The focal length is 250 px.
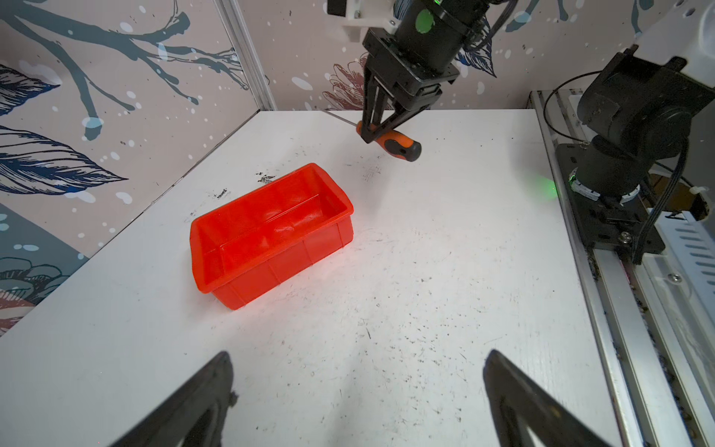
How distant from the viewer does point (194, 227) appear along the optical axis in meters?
0.330

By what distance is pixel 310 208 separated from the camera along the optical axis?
40.2 cm

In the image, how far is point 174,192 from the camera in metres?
0.514

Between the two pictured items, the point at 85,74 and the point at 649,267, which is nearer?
the point at 649,267

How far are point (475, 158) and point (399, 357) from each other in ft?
1.101

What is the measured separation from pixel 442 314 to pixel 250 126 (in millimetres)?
640

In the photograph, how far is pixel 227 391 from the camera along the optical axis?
0.092m

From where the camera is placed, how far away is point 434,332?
0.839 feet

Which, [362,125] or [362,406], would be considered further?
[362,125]

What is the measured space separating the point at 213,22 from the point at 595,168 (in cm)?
80.8

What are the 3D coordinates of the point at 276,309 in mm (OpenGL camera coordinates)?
(-95, -101, -300)

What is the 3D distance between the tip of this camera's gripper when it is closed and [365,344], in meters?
0.178

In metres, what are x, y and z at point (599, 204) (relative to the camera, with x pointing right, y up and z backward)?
(0.306, 0.017, -0.312)

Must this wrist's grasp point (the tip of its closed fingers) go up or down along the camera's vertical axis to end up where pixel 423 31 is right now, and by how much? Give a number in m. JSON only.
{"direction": "up", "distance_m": 0.185}

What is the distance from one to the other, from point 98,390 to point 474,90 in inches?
30.98

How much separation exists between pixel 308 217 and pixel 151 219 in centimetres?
31.2

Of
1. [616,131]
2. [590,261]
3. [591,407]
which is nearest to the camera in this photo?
[591,407]

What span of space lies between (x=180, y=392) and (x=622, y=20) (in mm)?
742

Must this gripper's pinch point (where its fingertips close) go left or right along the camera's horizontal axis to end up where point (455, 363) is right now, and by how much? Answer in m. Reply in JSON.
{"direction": "right", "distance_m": 0.094}

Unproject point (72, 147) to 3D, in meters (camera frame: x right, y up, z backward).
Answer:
(-0.473, 0.112, -0.416)

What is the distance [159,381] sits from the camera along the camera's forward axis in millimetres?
266

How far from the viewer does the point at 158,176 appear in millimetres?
534

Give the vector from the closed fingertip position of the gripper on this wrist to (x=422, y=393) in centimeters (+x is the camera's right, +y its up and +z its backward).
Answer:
(5.9, -9.5, -12.8)

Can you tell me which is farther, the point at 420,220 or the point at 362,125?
the point at 420,220

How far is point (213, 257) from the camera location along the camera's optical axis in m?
0.329

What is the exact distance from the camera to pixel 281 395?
0.786 ft

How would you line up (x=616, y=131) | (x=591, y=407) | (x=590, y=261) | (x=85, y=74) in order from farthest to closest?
(x=85, y=74), (x=590, y=261), (x=616, y=131), (x=591, y=407)
